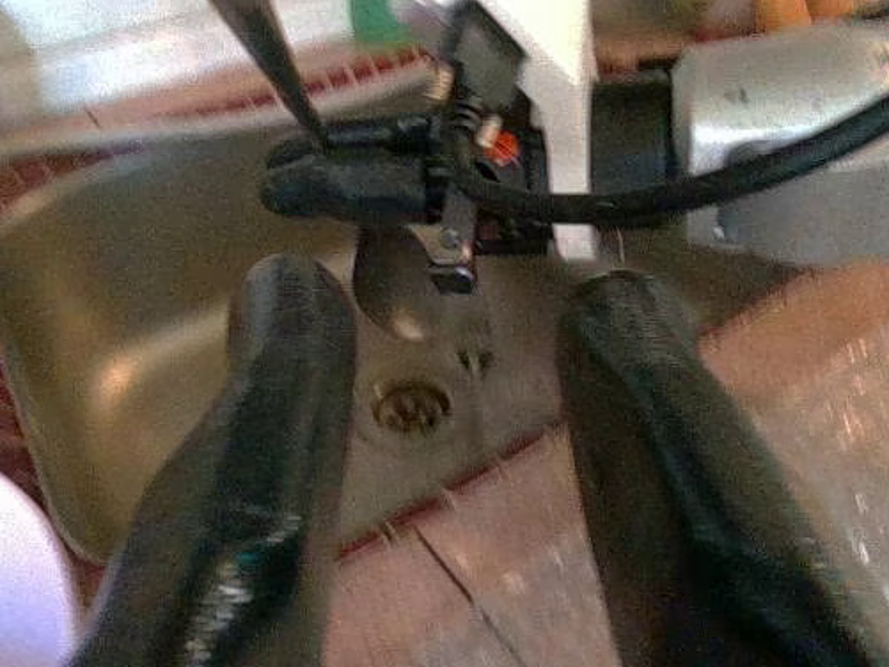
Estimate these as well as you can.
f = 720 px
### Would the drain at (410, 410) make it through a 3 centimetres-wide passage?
no

